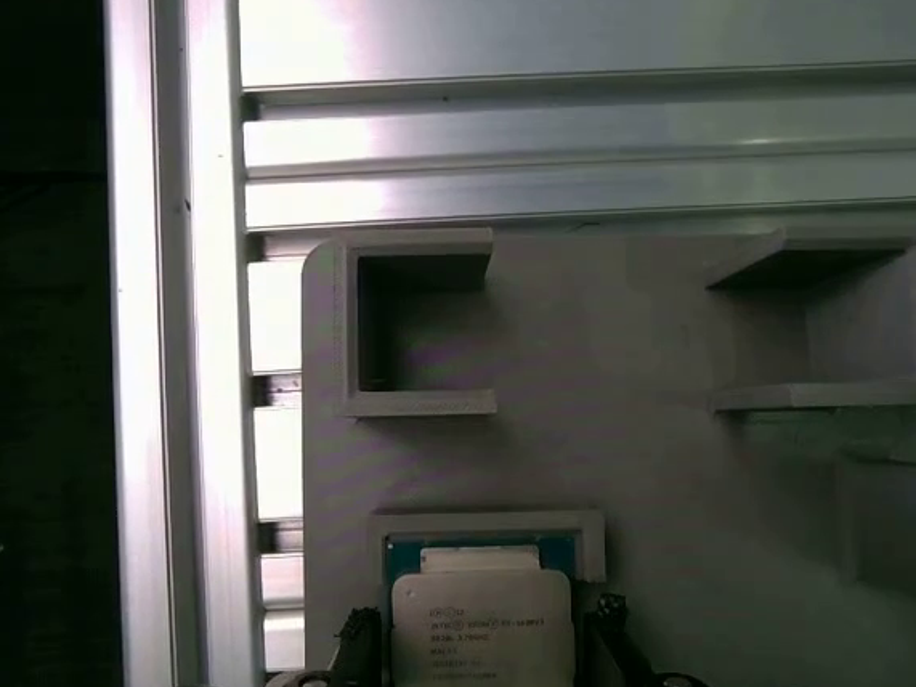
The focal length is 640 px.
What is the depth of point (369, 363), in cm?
14.4
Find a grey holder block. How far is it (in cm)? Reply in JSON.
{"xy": [847, 304], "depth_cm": 15.1}
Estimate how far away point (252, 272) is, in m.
0.175
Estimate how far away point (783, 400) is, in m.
0.132
